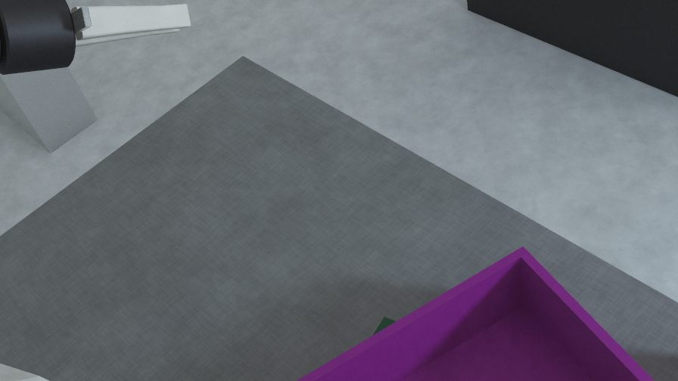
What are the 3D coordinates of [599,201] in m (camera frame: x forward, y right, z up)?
(1.748, 0.544, -0.023)

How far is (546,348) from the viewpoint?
709 millimetres

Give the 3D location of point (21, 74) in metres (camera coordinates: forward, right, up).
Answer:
(2.030, -0.768, 0.281)

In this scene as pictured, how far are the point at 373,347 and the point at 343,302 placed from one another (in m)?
0.130

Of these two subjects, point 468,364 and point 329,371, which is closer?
point 329,371

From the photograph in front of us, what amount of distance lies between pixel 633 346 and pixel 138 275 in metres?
0.480

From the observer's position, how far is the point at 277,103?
0.994 m

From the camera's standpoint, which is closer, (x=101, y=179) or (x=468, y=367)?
(x=468, y=367)

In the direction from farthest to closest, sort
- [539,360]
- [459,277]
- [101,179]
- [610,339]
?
1. [101,179]
2. [459,277]
3. [539,360]
4. [610,339]

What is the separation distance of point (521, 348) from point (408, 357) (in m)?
0.099

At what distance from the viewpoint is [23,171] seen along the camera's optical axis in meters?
2.169

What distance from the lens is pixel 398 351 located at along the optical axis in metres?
0.685

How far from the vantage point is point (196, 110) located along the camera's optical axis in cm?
101.5

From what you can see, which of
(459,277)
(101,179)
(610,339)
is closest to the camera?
(610,339)

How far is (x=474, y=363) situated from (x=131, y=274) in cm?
36.6

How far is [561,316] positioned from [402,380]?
144mm

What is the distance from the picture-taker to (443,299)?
67.6 centimetres

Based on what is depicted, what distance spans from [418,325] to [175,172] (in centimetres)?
39.3

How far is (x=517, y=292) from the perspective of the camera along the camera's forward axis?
0.721m

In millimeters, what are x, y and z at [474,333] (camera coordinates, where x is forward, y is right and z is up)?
(729, 118, -125)

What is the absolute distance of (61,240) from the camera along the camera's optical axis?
2.995 feet

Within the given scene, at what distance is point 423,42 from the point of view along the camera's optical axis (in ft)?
7.220
